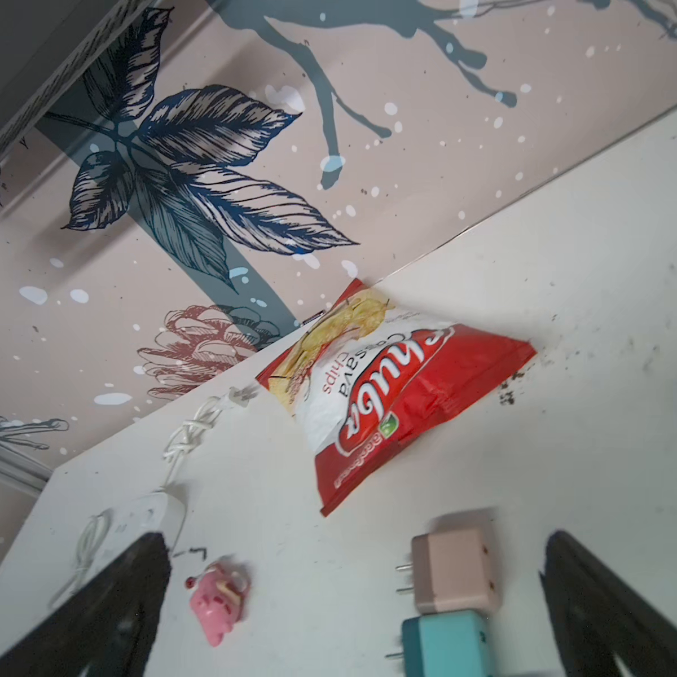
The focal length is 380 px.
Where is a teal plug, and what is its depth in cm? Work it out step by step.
Location: (445, 640)
Edges: (402, 643), (489, 643)
Apparent size = 489 - 402 = 87 px
Real size ≈ 4.7 cm
Distance = focal length · real size / apparent size = 380 · 4.7 / 87 = 20.5 cm
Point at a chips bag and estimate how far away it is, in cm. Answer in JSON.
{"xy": [385, 370], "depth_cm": 31.3}
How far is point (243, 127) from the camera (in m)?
0.436
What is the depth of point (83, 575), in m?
0.467
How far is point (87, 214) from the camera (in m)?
0.484
